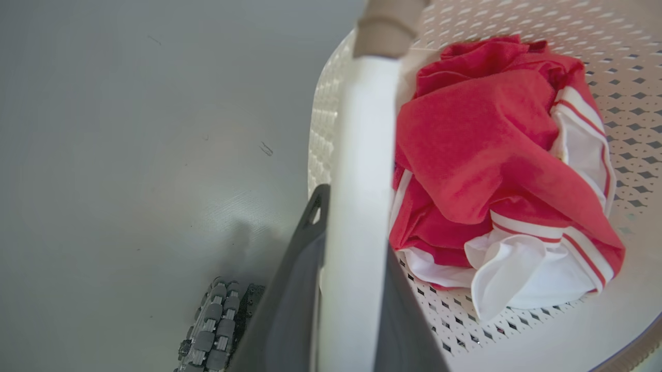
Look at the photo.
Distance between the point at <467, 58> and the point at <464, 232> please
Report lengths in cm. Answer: 13cm
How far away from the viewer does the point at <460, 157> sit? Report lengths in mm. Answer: 147mm
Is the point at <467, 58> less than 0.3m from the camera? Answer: yes
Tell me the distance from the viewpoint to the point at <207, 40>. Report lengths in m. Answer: 0.32m
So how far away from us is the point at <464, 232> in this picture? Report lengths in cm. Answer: 19cm
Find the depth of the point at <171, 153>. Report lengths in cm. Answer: 34cm
